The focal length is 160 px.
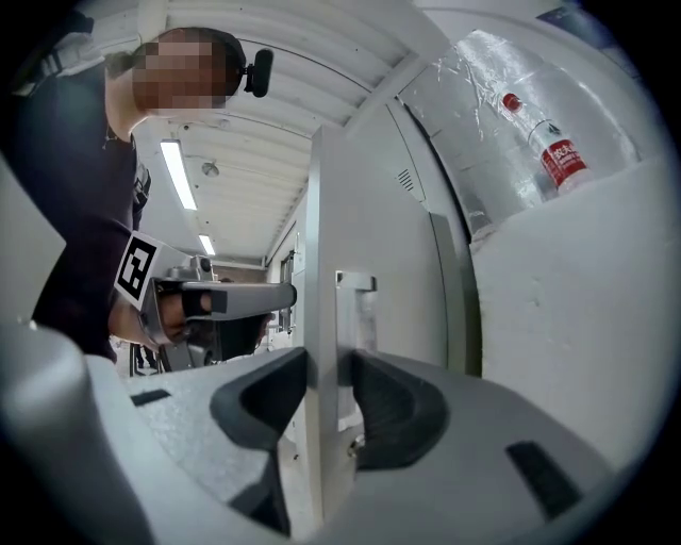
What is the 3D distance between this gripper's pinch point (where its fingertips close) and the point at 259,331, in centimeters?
9.6

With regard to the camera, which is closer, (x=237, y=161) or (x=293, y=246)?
(x=237, y=161)

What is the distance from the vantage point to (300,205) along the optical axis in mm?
2276

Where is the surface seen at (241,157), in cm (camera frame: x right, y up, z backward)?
(-110.8, 137.0, -153.4)

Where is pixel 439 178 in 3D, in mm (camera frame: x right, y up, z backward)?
(234, 203, -285)

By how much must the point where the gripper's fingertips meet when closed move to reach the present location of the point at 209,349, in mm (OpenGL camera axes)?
(-119, -27, -23)

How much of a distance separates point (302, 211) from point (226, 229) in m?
3.078

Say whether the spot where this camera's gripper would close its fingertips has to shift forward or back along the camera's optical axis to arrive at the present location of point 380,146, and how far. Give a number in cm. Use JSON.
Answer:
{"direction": "forward", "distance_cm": 28.8}

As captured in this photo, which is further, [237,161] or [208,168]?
[237,161]

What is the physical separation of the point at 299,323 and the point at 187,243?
15.540 feet

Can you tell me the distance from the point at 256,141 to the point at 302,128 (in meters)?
0.528

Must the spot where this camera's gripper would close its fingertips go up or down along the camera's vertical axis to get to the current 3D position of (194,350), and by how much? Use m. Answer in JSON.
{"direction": "down", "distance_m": 0.025}

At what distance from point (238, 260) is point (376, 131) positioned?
5153 millimetres

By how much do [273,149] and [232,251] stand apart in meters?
3.803

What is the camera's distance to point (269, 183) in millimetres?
2048

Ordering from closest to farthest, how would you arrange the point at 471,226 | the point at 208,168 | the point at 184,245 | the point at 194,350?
the point at 194,350 → the point at 471,226 → the point at 208,168 → the point at 184,245

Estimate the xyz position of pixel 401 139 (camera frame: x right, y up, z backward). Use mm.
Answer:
(176, 336, -326)

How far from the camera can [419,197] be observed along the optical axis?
0.288 m

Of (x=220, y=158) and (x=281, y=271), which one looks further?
(x=281, y=271)

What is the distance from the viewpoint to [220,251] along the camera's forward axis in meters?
4.310

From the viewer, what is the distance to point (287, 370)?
0.075 m

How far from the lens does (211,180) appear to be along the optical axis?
177.7cm

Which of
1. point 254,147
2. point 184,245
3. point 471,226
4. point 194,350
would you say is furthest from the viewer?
point 184,245

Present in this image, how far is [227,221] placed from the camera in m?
2.850

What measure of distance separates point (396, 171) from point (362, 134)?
290mm

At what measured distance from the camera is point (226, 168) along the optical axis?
5.411ft

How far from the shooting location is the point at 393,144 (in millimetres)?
352
